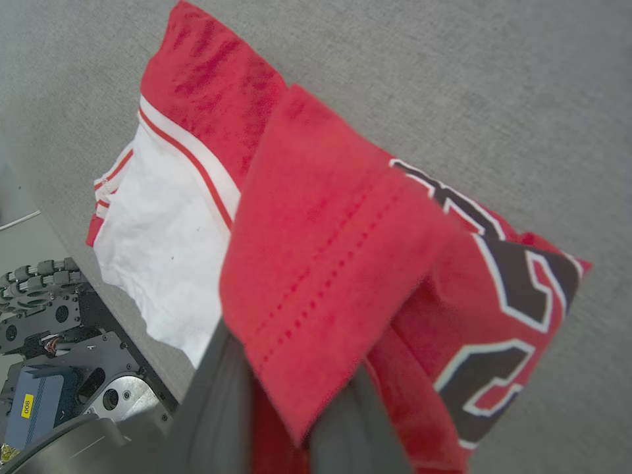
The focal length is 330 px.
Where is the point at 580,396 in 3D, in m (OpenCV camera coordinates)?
(0.115, 0.070, 0.149)

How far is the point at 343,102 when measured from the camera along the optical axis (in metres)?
0.192

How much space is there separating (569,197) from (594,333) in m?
0.062

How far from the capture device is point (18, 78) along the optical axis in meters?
0.275

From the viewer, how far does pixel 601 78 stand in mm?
172

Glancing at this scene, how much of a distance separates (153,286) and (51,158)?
0.178 metres

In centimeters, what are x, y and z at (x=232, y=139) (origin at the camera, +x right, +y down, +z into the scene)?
(-4.4, -5.2, 16.4)

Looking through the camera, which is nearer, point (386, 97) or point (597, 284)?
point (597, 284)

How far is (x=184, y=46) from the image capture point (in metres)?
0.167

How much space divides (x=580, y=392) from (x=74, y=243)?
327mm

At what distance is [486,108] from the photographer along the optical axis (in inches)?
6.98

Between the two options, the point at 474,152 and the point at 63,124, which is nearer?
the point at 474,152

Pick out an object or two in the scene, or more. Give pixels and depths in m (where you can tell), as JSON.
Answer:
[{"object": "red garment", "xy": [318, 230]}, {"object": "yellow sticker", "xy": [27, 406], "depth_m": 0.403}]

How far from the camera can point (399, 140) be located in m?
0.181

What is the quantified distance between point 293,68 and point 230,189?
0.320 ft

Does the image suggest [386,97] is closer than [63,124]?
Yes

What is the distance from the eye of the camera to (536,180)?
166 millimetres

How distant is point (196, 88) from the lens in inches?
6.59
